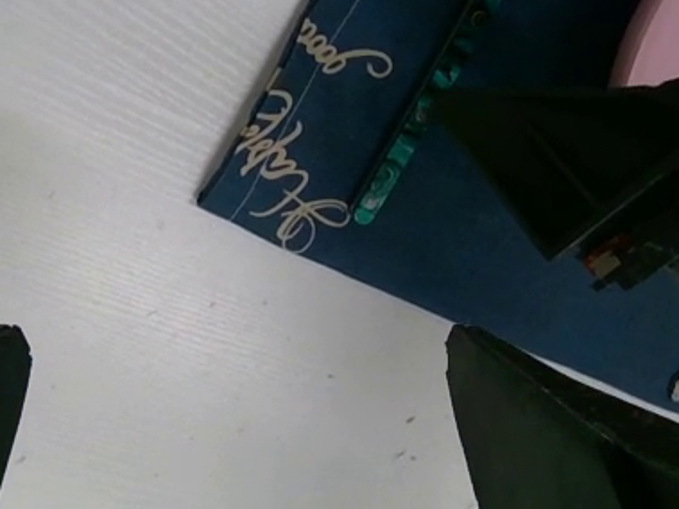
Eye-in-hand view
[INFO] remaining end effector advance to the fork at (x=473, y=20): 19.1 centimetres
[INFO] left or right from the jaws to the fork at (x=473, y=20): Right
